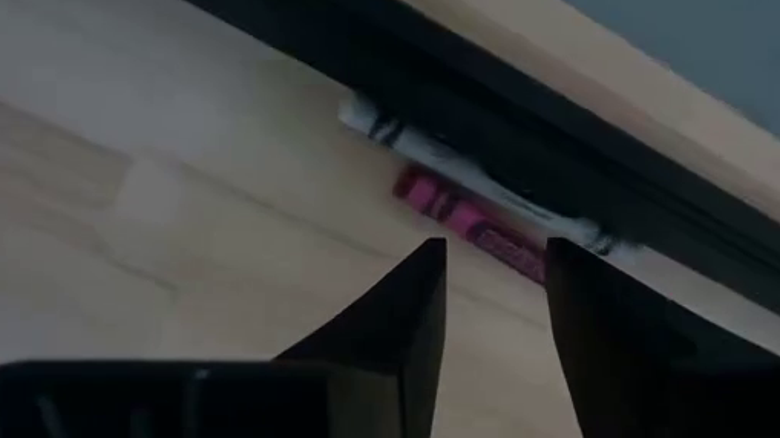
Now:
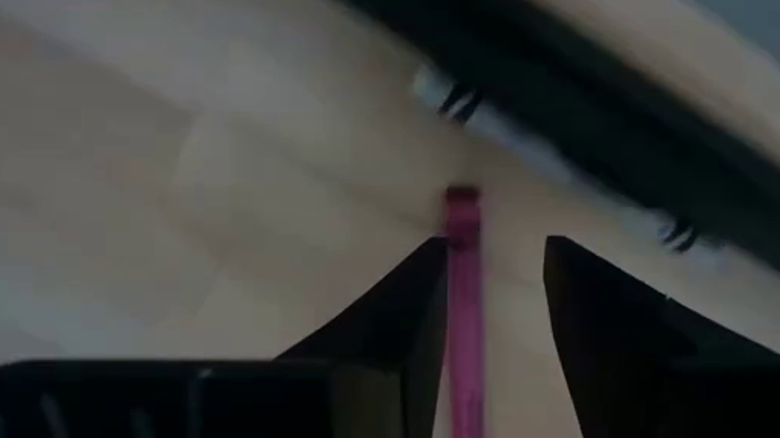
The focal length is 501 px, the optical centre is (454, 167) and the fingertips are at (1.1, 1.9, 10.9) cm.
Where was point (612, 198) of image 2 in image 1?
[536, 210]
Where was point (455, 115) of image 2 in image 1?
[382, 141]
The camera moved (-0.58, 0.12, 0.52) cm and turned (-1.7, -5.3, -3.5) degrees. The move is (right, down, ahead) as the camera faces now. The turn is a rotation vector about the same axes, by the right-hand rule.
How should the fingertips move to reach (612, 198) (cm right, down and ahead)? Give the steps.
Same point in image 1: (536, 210)
Lens distortion: small
Corrected for the turn = (536, 210) rotated by (1.7, 5.3, 3.5) degrees = (582, 202)
Parallax in x = 582 − 612 = -30 px
Pixels from centre = 582 − 454 = 128 px
Depth = (focal length × move right − pixels from centre × move ahead) / parallax = (501 × (-0.58) − 128 × 0.52) / (-30) = (-290.58 − 66.56) / (-30) = -357.14 / (-30) = 11.9 cm
Right of the camera = (x − centre x) × depth / focal length = (612 − 454) × 11.9 / 501 = 3.8 cm
Down from the camera = (y − centre y) × depth / focal length = (198 − 167) × 11.9 / 501 = 0.7 cm
From the fingertips = (right, down, depth) − fingertips = (3.8, 0.7, 11.9) − (1.1, 1.9, 10.9) = (2.7, -1.2, 1.0) cm
Between the fingers? maybe
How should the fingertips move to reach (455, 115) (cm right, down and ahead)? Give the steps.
Same point in image 1: (382, 141)
Lens distortion: small
Corrected for the turn = (382, 141) rotated by (1.7, 5.3, 3.5) degrees = (431, 123)
Parallax in x = 431 − 455 = -24 px
Pixels from centre = 431 − 454 = -23 px
Depth = (focal length × move right − pixels from centre × move ahead) / parallax = (501 × (-0.58) − (-23) × 0.52) / (-24) = (-290.58 − (-11.96)) / (-24) = -278.62 / (-24) = 11.6 cm
Right of the camera = (x − centre x) × depth / focal length = (455 − 454) × 11.6 / 501 = 0.0 cm
Down from the camera = (y − centre y) × depth / focal length = (115 − 167) × 11.6 / 501 = -1.2 cm
From the fingertips = (right, down, depth) − fingertips = (0.0, -1.2, 11.6) − (1.1, 1.9, 10.9) = (-1.1, -3.1, 0.7) cm
Between the fingers? no
